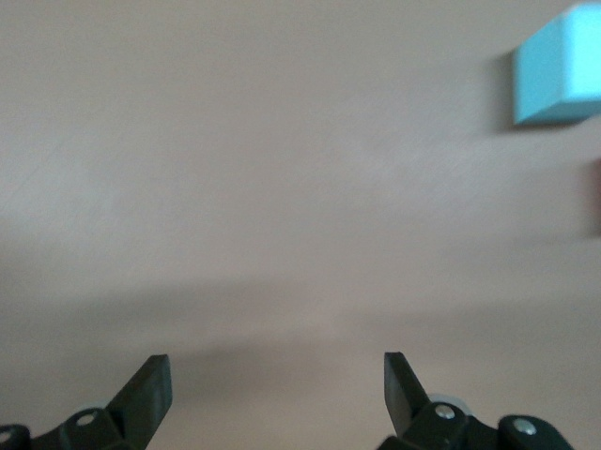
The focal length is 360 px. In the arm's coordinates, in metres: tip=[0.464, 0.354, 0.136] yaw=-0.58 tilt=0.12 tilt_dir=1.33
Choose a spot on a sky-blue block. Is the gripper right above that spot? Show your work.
Sky-blue block: pixel (558, 61)
Where the gripper would land: (295, 297)
Offset right in the image ≈ 0.190 m
Offset up in the image ≈ 0.173 m
Image right, in the arm's axes = (cos(yaw), sin(yaw)) = (cos(-0.58), sin(-0.58)) = (0.836, -0.548)
Image up, in the arm's axes = (-sin(yaw), cos(yaw)) = (0.548, 0.836)
Move = offset right · image right + offset up · image up = 0.190 · (0.836, -0.548) + 0.173 · (0.548, 0.836) = (0.254, 0.041) m
Target = tip + move = (0.464, 0.354) + (0.254, 0.041) = (0.718, 0.395) m
Distance to move = √(0.254² + 0.041²) = 0.257 m
Lined up (within 0.02 m)? 0.257 ≥ 0.02, so no
